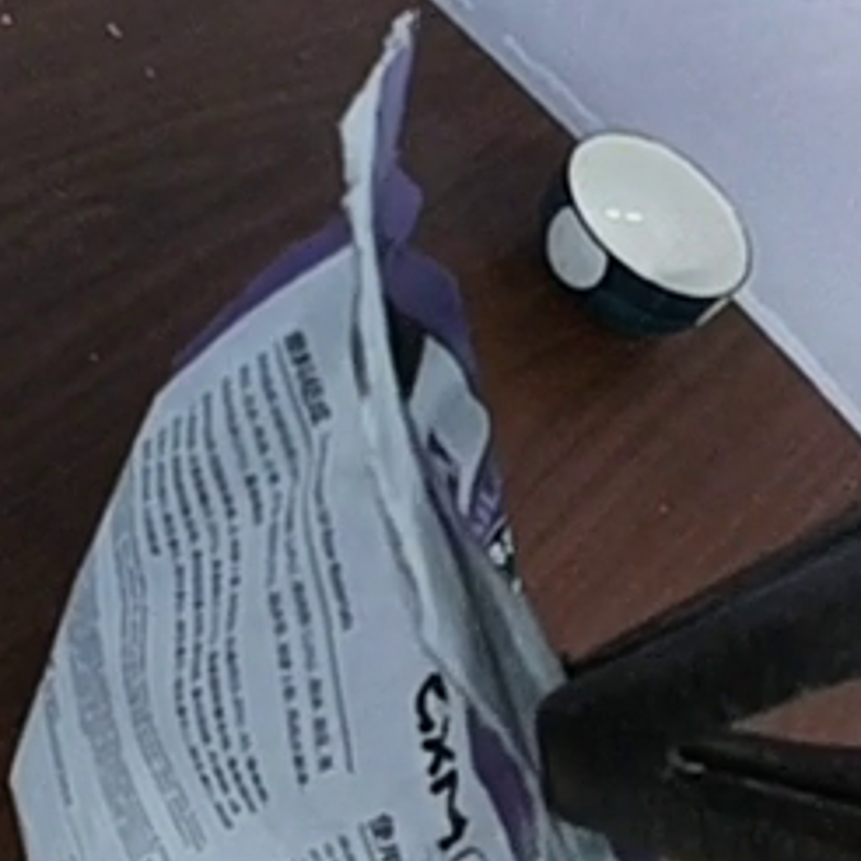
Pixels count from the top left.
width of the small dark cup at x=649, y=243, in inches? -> 4.1
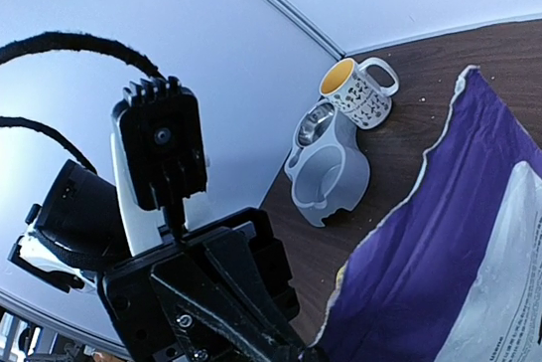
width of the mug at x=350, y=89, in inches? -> 5.3
